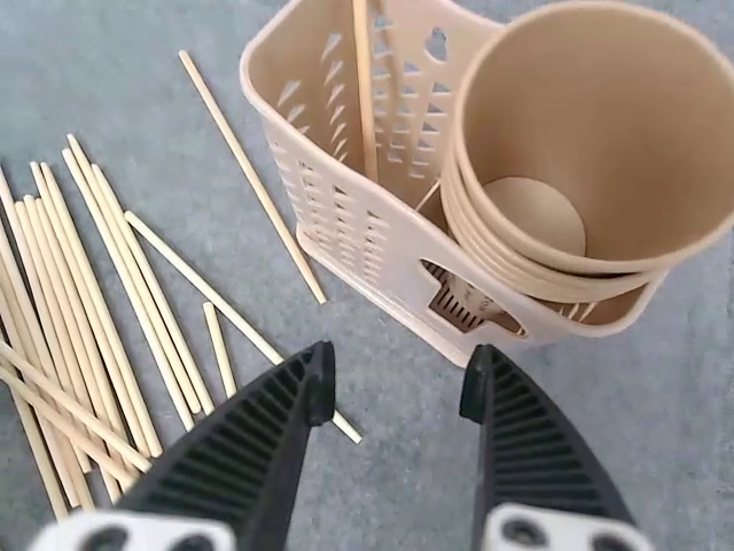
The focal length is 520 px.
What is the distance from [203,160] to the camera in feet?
1.100

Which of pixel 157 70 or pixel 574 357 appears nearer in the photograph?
pixel 574 357

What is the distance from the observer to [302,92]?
0.675 ft

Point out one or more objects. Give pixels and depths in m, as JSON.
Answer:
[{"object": "basket", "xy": [344, 219], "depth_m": 0.212}]

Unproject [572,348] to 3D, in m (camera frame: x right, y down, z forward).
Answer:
(0.117, 0.044, 0.313)

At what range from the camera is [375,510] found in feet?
0.936

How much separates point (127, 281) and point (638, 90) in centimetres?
28.1

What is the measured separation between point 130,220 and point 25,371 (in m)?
0.102

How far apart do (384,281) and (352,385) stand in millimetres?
74

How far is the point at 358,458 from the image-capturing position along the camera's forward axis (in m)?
0.292

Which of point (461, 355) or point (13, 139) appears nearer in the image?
point (461, 355)

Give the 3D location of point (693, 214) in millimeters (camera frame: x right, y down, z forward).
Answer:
(85, -17, 140)

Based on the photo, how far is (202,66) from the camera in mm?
353

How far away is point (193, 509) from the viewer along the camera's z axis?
81mm

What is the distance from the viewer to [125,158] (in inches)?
13.11

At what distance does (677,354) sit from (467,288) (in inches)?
7.45

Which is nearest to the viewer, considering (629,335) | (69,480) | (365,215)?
(365,215)

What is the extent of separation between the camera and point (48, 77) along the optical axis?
346 millimetres
